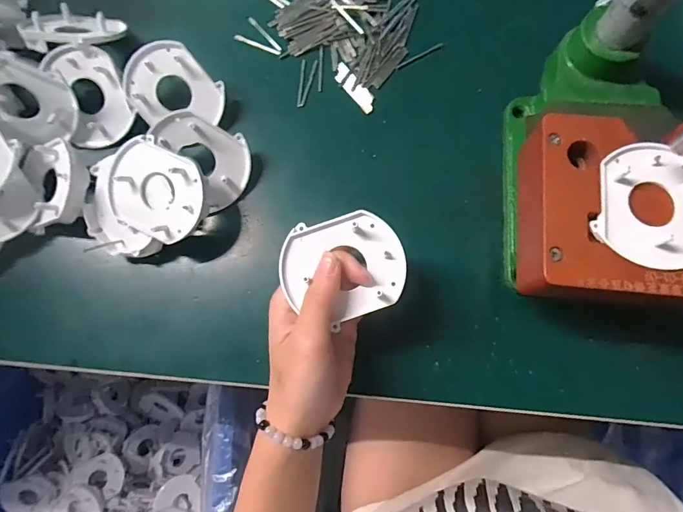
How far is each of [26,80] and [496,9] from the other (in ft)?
1.176

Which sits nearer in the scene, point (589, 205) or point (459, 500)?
point (589, 205)

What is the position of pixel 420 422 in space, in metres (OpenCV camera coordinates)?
(0.086, 0.181, 0.450)

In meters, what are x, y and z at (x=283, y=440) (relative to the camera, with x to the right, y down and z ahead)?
(-0.032, 0.100, 0.225)

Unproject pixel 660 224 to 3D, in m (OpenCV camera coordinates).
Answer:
(0.173, -0.017, 0.224)

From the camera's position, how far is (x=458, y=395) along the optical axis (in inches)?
10.47

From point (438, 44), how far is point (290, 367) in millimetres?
274

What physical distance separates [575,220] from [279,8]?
28.5 cm

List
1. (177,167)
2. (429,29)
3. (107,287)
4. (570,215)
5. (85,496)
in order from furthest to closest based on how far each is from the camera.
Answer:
(85,496)
(429,29)
(107,287)
(177,167)
(570,215)

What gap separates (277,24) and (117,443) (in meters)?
0.603

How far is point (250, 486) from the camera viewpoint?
0.239 metres

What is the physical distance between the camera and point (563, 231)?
0.222 metres

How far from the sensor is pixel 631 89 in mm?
285

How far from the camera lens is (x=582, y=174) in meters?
0.228

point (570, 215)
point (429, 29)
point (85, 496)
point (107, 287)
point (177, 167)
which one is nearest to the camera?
point (570, 215)

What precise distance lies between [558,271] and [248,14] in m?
0.312

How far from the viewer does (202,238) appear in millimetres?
304

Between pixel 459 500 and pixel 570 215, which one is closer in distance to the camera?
pixel 570 215

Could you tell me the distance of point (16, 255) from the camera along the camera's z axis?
12.37 inches

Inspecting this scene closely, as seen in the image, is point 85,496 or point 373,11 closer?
point 373,11

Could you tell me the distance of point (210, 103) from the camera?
0.307 meters

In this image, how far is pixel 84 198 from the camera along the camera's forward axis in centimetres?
28.9

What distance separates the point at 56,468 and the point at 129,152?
57.0 cm
